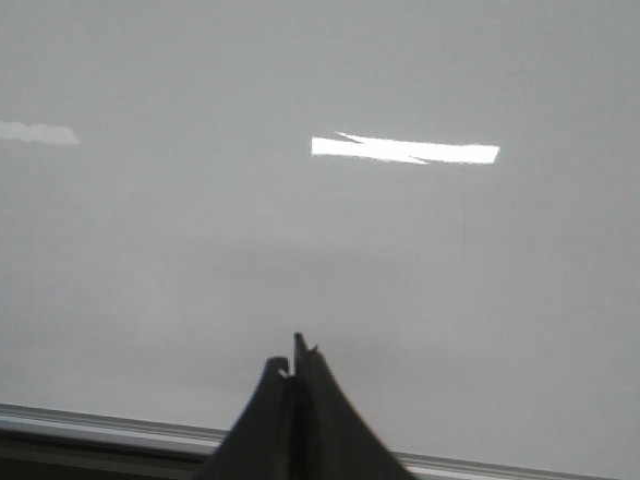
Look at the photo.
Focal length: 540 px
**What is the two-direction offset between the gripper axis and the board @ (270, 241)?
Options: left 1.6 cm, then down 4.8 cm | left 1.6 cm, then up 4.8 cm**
left 1.6 cm, then down 4.8 cm

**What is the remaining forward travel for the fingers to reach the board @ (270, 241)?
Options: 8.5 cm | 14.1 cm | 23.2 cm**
23.2 cm

